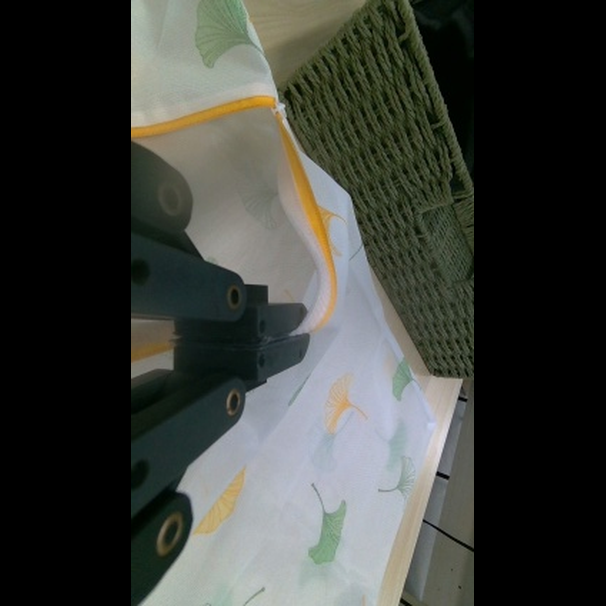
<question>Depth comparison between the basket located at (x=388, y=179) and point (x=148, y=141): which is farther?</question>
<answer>the basket located at (x=388, y=179)</answer>
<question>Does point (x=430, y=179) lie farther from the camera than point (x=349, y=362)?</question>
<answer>no</answer>
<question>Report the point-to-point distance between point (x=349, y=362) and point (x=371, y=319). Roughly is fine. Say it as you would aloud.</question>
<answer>two inches</answer>
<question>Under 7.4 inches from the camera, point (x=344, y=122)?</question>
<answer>no</answer>
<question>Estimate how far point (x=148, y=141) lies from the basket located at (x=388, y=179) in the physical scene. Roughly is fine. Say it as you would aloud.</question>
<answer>seven inches</answer>
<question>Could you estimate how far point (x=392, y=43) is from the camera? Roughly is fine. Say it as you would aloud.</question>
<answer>eight inches</answer>
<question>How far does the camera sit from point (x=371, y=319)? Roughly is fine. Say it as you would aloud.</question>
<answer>thirteen inches</answer>
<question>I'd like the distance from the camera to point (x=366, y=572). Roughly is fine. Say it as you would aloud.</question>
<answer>eleven inches</answer>
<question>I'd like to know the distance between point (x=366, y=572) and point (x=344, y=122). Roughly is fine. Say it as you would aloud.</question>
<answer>sixteen inches</answer>
